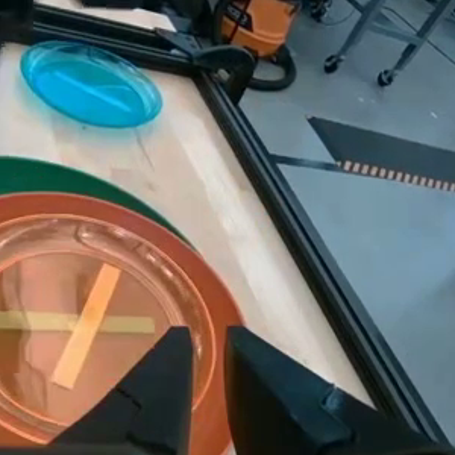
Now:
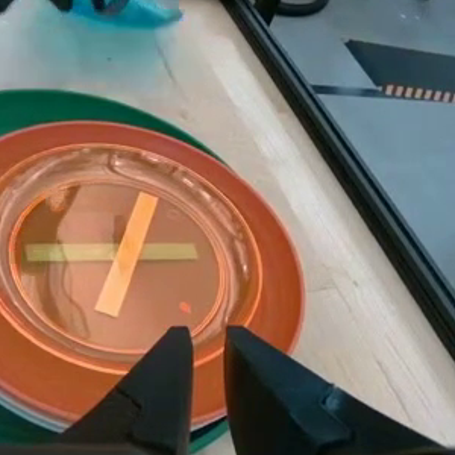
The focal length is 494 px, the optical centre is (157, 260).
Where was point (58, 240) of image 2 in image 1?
[20, 308]
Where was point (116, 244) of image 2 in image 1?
[76, 315]
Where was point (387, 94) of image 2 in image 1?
[345, 169]
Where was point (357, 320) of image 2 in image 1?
hidden
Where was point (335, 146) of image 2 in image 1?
[292, 227]
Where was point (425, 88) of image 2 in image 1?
[380, 167]
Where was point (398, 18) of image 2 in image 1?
[356, 101]
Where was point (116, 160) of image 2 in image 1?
[83, 231]
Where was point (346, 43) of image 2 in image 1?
[309, 119]
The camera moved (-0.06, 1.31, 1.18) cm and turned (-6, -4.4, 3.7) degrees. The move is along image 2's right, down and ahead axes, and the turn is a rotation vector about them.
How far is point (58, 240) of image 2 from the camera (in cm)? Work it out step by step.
In image 1: (20, 308)
Lens distortion: small
With the camera's turn undone = (20, 308) rotated by (6, 4.4, -3.7) degrees = (62, 263)
Parallax in y = 263 − 240 = 23 px
Pixels from centre = 263 − 260 = 3 px
Depth = (focal length × move down − pixels from centre × move ahead) ÷ parallax = (494 × 1.31 − 3 × 1.18) ÷ 23 = (647.14 − 3.54) ÷ 23 = 643.6 ÷ 23 = 28.0 cm
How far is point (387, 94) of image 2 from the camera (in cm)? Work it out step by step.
In image 1: (345, 169)
Lens distortion: small
With the camera's turn undone = (345, 169) rotated by (6, 4.4, -3.7) degrees = (387, 96)
Parallax in y = 96 − 94 = 2 px, too small to triangulate
Depth by eye ≈ 230.5 cm
